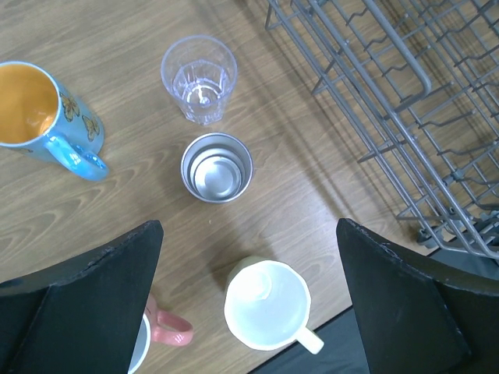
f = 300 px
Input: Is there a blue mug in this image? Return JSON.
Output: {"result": true}
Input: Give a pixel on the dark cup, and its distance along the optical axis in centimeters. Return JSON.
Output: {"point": null, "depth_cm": null}
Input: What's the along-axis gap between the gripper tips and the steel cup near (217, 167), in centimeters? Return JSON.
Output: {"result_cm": 19.8}
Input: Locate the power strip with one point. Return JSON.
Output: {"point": null}
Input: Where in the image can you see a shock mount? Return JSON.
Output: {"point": null}
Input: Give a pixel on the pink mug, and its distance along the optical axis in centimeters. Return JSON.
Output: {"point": [161, 332], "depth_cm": 29.9}
